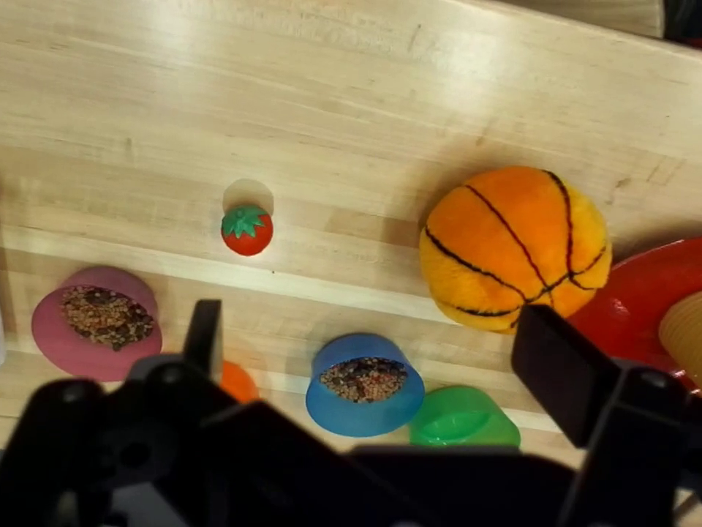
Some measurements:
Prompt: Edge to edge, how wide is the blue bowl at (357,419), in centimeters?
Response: 12.0 cm

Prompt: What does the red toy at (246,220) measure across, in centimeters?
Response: 4.2 cm

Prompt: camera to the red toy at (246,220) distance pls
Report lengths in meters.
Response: 0.440 m

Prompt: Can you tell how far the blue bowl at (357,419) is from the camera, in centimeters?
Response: 59.8 cm

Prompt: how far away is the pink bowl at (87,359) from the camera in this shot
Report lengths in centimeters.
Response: 54.2 cm

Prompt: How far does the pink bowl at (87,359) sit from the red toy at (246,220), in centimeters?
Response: 23.5 cm

